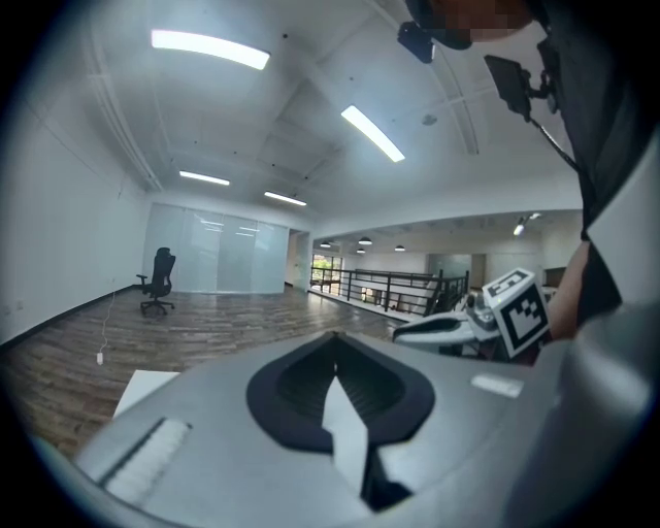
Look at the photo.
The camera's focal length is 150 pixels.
Q: The spot at x=327, y=183 — depth, in m? Reply in plain English.
A: In this image, the depth of the spot at x=327, y=183 is roughly 4.33m.
Q: Which has the lower depth value, the spot at x=418, y=129 or the spot at x=231, y=177? Reply in plain English.
A: For the spot at x=418, y=129 versus the spot at x=231, y=177, closer to the camera is the spot at x=418, y=129.
Q: Checking: how far is the spot at x=309, y=295 from the spot at x=231, y=177, in m? Reply in plain English.
A: The segment joining the spot at x=309, y=295 and the spot at x=231, y=177 has a length of 4.45m.
Q: Could you check which is nearer to the camera, the spot at x=222, y=154 or the spot at x=309, y=295? Reply in plain English.
A: The spot at x=222, y=154 and the spot at x=309, y=295 differ in depth, and the closer of them is the spot at x=222, y=154.
Q: I need to know: is the spot at x=364, y=325 over 6m from the camera? Write 1 for yes and 0 for no.
A: 0
Q: What's the range from the camera to the spot at x=351, y=321, in m? Reply in plain English.
A: The estimated depth of the spot at x=351, y=321 from the camera is 2.94m.
Q: Estimate, in the real 3D scene, the distance from the spot at x=418, y=129 to the spot at x=327, y=183. [m] Reply in plain English.
A: Going straight from the spot at x=418, y=129 to the spot at x=327, y=183 covers 2.82m.
